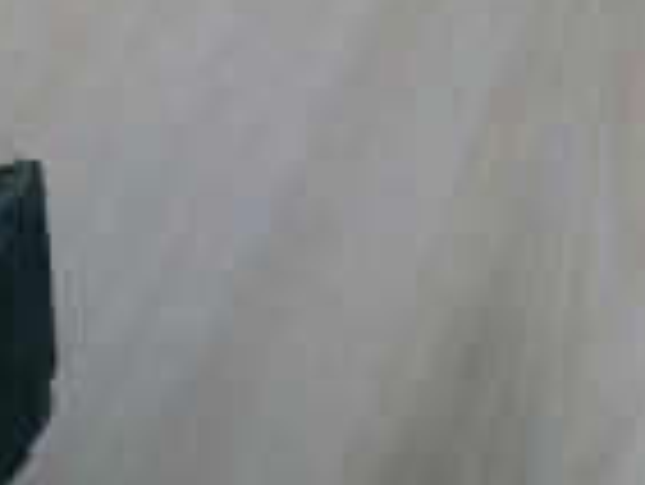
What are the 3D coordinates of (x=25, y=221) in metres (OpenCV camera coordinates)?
(-0.027, -0.002, 0.089)

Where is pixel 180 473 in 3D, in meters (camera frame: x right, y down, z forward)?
(-0.024, 0.038, 0.169)

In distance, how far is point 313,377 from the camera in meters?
0.177

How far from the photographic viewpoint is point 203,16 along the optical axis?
0.713ft

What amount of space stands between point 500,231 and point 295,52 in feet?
0.196

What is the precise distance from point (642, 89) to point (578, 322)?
0.187 feet

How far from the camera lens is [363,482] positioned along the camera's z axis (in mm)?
168

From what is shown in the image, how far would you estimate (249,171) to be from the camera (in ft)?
0.648

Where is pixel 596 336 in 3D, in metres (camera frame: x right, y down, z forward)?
(0.049, 0.017, 0.180)

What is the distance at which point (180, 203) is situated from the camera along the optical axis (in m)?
0.194

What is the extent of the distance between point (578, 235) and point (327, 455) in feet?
0.209

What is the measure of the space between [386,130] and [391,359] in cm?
4.9

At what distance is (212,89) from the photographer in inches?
8.17

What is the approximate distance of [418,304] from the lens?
18.3cm

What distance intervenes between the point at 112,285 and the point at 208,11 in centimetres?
6.9

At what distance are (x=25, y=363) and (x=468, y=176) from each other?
0.123 metres

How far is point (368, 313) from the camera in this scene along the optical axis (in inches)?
7.20

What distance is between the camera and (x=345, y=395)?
0.175m
